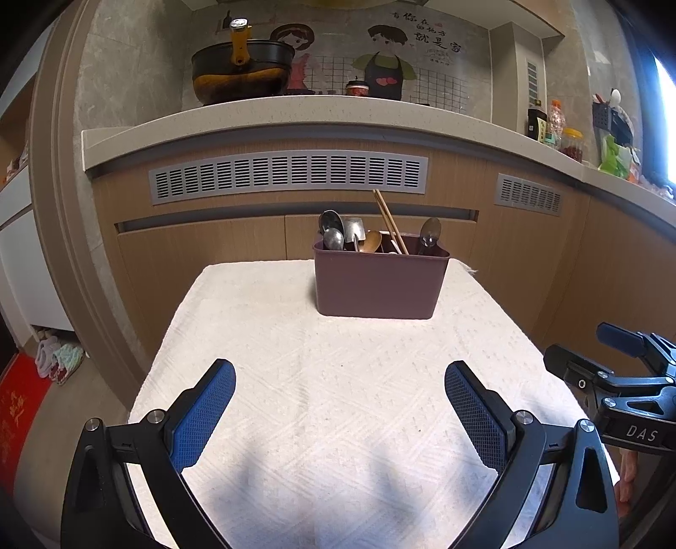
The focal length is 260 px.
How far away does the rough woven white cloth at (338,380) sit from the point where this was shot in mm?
275 mm.
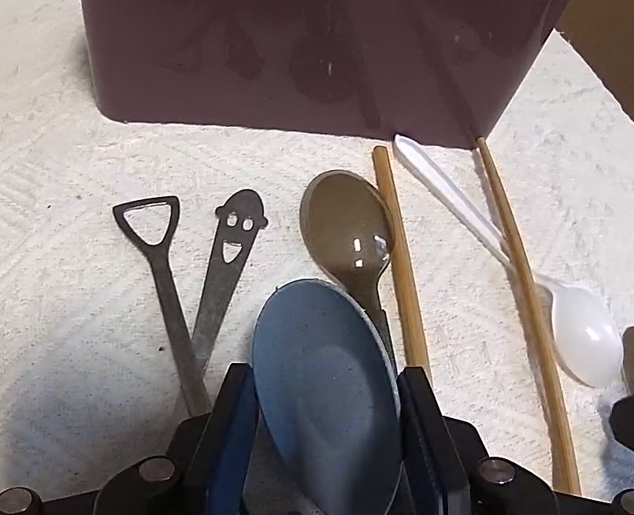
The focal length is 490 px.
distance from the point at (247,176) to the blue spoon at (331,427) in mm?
100 mm.
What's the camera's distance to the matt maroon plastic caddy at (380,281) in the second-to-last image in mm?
343 mm.
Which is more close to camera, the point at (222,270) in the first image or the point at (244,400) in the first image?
The point at (244,400) in the first image.
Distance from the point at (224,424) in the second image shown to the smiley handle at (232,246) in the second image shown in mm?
75 mm.
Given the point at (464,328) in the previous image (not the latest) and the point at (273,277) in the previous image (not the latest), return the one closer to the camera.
The point at (464,328) in the previous image (not the latest).
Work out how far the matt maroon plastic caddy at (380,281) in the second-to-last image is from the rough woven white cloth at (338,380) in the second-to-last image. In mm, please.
142 mm.
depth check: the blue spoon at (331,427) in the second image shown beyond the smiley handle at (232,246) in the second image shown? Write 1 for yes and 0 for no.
0
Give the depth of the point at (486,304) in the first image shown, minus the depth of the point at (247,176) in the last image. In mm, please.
233 mm.
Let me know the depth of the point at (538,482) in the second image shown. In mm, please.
71 mm.
